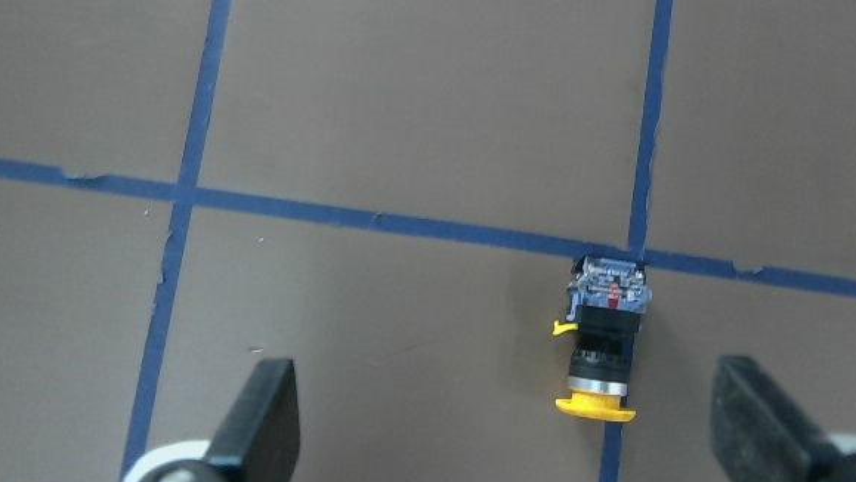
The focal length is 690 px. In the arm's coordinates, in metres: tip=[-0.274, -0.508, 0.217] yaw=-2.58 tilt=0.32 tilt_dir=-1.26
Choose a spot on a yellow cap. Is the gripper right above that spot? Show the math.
Yellow cap: pixel (596, 405)
Spot straight below the gripper: (453, 324)
Gap right in the image ≈ 0.066 m
Gap up in the image ≈ -0.037 m
Image right, in the arm's axes = (cos(yaw), sin(yaw)) = (cos(-2.58), sin(-2.58)) = (-0.846, -0.533)
Image up, in the arm's axes = (-sin(yaw), cos(yaw)) = (0.533, -0.846)
Move = gap right × image right + gap up × image up = 0.066 × (-0.846, -0.533) + (-0.037) × (0.533, -0.846) = (-0.076, -0.004) m
Goal = tip + move = (-0.274, -0.508) + (-0.076, -0.004) = (-0.350, -0.512) m
Length of the move = √((-0.076)² + (-0.004)²) = 0.076 m
Lined up (within 0.02 m)? 0.076 ≥ 0.02, so no
